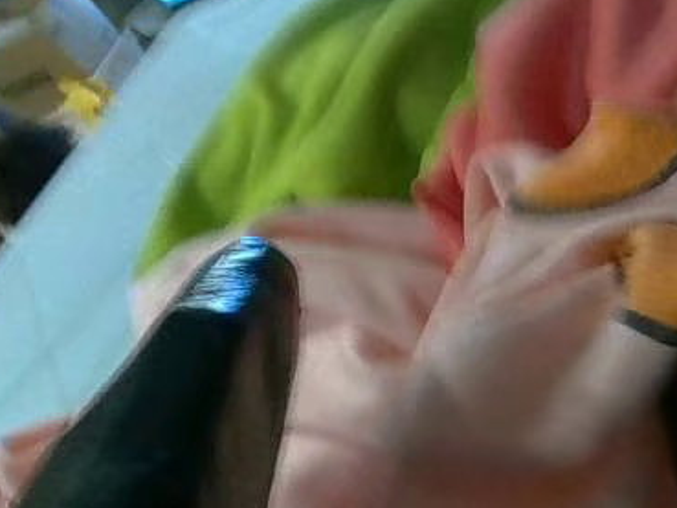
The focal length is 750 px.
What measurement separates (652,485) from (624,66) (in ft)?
0.240

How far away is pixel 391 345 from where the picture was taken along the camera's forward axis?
136mm

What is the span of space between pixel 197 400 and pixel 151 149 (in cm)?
47.1

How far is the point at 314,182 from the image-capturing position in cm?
19.7

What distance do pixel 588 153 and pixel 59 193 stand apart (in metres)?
0.489

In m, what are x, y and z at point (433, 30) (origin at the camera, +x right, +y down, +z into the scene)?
(0.027, -0.063, 0.205)

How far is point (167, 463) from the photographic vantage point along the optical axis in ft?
0.210

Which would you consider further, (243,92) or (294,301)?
(243,92)

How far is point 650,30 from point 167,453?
10.6 cm

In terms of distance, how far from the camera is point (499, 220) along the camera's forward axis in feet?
0.328

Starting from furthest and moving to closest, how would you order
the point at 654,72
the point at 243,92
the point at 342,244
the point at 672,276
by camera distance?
the point at 243,92 → the point at 342,244 → the point at 654,72 → the point at 672,276

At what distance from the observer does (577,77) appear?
0.431 feet

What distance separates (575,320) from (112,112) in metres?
0.581

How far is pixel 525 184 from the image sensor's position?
9.9cm

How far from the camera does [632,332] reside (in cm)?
7.6

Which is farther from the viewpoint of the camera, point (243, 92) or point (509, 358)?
point (243, 92)

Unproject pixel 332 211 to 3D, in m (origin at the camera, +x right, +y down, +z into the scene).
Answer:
(-0.001, -0.010, 0.179)

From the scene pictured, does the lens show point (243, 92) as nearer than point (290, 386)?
No

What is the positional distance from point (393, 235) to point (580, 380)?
89mm

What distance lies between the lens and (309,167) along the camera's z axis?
20.0cm

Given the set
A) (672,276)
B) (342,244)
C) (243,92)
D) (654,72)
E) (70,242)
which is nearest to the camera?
(672,276)

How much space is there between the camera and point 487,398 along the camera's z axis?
8.4cm

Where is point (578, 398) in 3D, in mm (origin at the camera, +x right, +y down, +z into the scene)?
(26, 16, 80)
